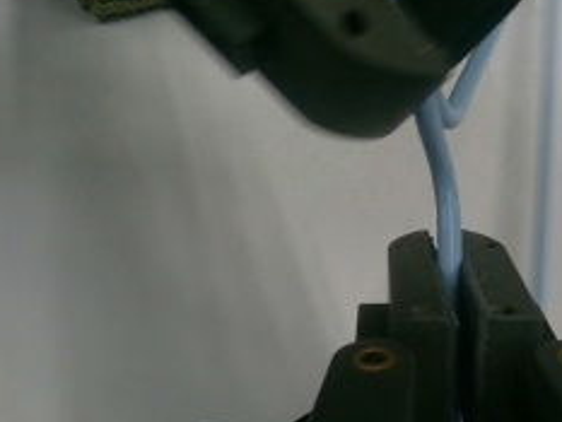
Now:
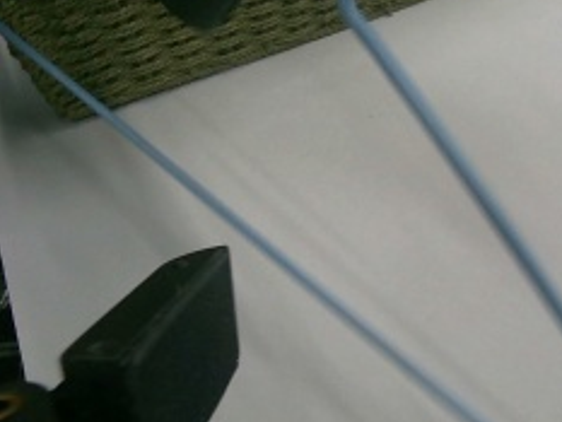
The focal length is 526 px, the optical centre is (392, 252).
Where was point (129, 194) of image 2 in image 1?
[144, 127]
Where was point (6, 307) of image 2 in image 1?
hidden
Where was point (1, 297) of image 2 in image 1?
hidden
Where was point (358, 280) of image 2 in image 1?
hidden
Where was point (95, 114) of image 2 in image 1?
[122, 15]
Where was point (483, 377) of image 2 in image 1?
out of view
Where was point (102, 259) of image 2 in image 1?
[93, 210]
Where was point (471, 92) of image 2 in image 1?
out of view
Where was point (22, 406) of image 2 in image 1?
on the gripper
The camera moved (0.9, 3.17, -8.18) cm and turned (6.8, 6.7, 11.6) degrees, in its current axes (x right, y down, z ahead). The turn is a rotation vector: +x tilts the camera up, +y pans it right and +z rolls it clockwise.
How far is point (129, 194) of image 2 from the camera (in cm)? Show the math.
Same point in image 1: (144, 127)
Lens distortion: small
With the camera's turn undone = (144, 127) rotated by (-6.8, -6.7, -11.6) degrees = (54, 246)
Parallax in x = 54 - 129 = -75 px
Pixels from centre = 54 - 392 = -338 px
Depth = (focal length · move right - pixels from centre · move ahead) / parallax = (526 · 0.9 - (-338) · (-8.18)) / (-75) = (473.4 - 2764.84) / (-75) = -2291.44 / (-75) = 30.6 cm
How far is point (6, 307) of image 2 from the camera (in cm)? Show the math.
Same point in image 1: hidden, so can't triangulate
Depth by eye ≈ 34.2 cm
